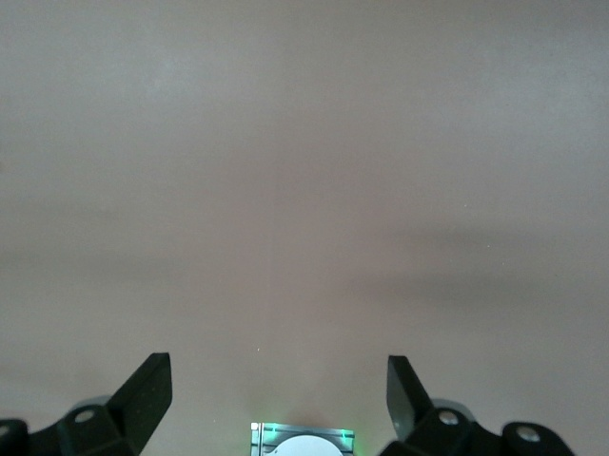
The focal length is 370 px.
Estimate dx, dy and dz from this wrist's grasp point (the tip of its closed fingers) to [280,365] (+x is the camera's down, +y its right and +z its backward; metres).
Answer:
(0.183, -0.037, -0.493)

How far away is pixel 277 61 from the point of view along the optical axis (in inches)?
20.86

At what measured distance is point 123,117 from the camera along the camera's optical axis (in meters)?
0.557

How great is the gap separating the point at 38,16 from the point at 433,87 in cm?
57.9

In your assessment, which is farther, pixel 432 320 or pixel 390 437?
pixel 390 437

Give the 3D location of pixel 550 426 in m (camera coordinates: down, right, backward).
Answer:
(0.360, 0.445, -0.667)

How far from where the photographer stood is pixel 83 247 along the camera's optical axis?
0.613m

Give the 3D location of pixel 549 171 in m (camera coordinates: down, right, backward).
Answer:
(-0.089, 0.370, -0.557)

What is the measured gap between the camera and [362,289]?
2.017ft

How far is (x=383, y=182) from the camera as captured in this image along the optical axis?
57.0 centimetres

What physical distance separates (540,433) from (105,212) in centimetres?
64.0

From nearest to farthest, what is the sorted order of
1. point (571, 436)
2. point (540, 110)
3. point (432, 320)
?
point (540, 110)
point (432, 320)
point (571, 436)

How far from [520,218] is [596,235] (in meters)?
0.126

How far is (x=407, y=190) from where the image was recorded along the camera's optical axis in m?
0.571

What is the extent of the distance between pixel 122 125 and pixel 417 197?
0.468 meters

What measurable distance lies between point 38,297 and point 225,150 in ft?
1.401

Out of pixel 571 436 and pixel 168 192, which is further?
pixel 571 436

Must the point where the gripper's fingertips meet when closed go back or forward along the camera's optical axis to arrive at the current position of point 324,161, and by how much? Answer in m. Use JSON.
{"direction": "forward", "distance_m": 0.401}

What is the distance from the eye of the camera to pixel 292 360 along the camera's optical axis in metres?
0.653

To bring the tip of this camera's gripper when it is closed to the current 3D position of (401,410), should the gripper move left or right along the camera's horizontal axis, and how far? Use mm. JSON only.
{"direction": "right", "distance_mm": 43}

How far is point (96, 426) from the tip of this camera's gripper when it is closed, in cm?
7.9

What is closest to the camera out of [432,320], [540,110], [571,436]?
[540,110]

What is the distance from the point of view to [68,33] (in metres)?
0.530

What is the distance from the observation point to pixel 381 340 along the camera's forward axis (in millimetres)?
637

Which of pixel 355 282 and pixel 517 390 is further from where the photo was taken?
pixel 517 390

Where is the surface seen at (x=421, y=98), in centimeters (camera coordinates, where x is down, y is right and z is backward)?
(-19.2, 16.7, -53.7)

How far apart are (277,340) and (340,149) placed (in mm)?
343
